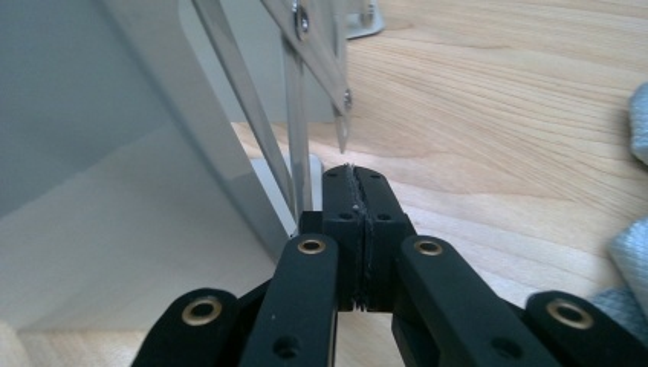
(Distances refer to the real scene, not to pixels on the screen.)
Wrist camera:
Kindly provide the distance between point (x=612, y=263) and point (x=382, y=135).
Somewhere around 11 centimetres.
Identify whichever of point (x=598, y=300) and point (x=466, y=158) lies farther from the camera.
Point (x=466, y=158) is the farther one.
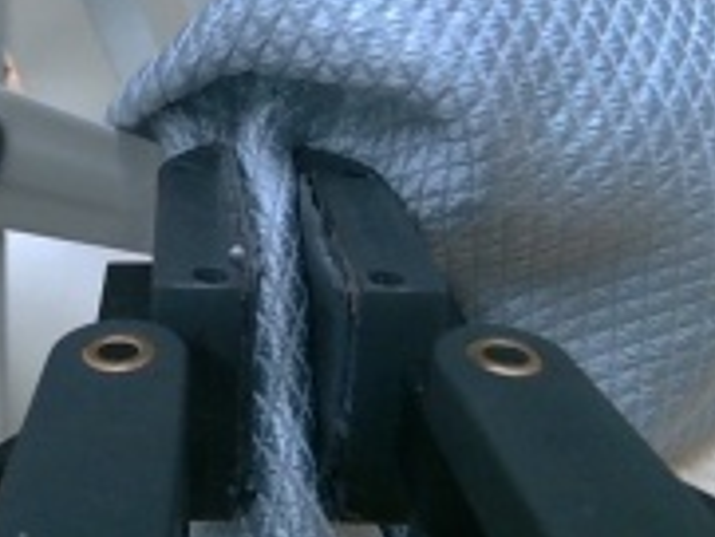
Kindly provide the distance between point (x=693, y=246) and point (x=195, y=148).
Somewhere around 6 centimetres.
Identify whichever of point (x=693, y=246) and point (x=381, y=49) lies farther from the camera.
Point (x=693, y=246) is the farther one.
